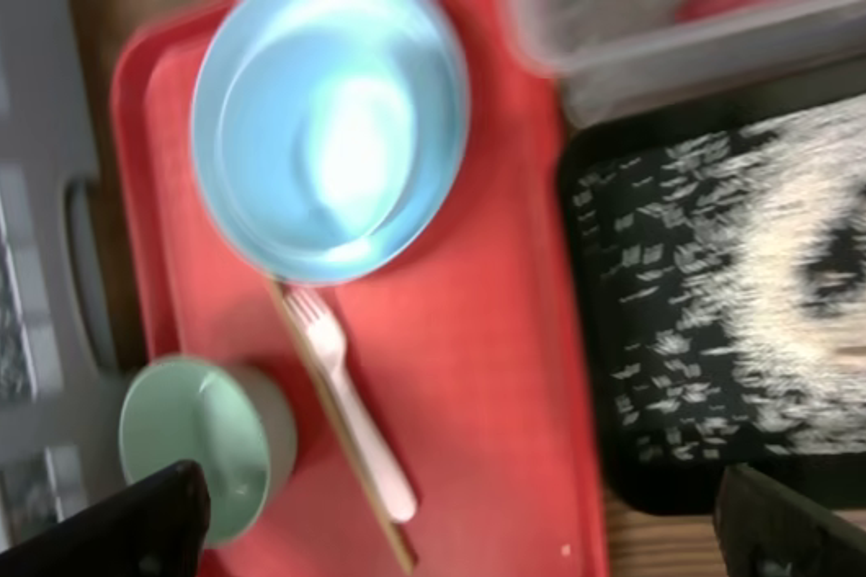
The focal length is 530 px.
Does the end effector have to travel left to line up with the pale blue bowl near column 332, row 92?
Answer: Yep.
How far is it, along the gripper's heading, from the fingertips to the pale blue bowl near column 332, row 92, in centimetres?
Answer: 27.0 centimetres.
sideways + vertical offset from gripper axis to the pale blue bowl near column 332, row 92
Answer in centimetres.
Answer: 7.9 centimetres to the left and 4.9 centimetres up.
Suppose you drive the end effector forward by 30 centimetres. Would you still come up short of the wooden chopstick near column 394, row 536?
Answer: Nope.
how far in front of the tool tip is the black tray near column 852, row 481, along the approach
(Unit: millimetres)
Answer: 114 millimetres.
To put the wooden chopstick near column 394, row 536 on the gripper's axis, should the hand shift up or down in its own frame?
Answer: Down.
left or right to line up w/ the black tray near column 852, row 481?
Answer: Right.
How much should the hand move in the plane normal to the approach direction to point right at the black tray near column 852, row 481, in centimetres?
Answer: 18.1 centimetres to the right and 10.9 centimetres down.
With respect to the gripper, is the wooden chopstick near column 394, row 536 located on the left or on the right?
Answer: Left.
